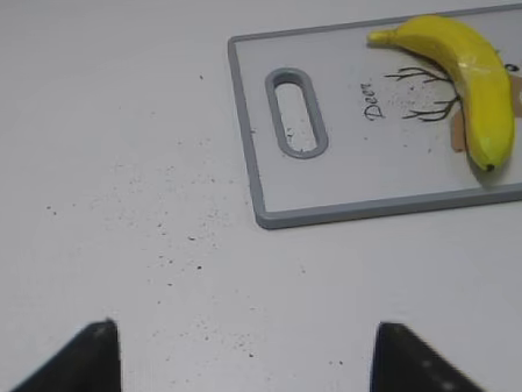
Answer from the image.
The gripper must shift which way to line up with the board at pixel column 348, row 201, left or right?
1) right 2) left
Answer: 1
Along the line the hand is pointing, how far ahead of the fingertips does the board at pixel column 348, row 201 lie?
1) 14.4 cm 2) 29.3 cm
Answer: 2
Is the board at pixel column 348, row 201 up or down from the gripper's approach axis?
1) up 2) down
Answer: 2
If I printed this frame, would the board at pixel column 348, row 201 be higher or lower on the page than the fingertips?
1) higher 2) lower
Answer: 1
